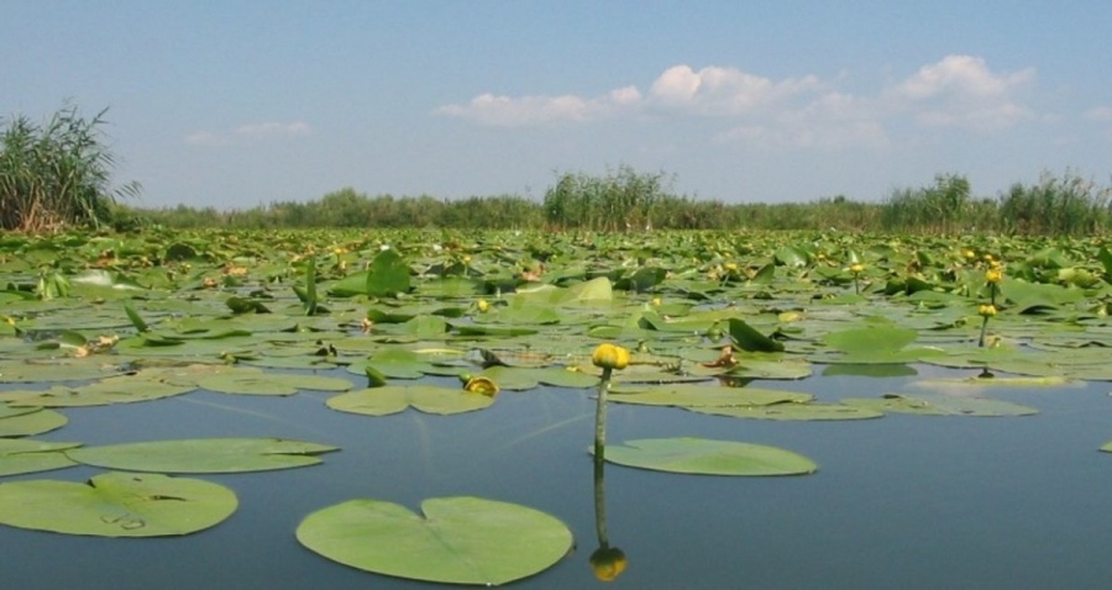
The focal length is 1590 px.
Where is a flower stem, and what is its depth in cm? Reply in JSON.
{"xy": [602, 416], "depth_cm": 184.9}
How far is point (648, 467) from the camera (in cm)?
193.5
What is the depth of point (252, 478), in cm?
190.7
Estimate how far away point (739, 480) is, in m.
1.906
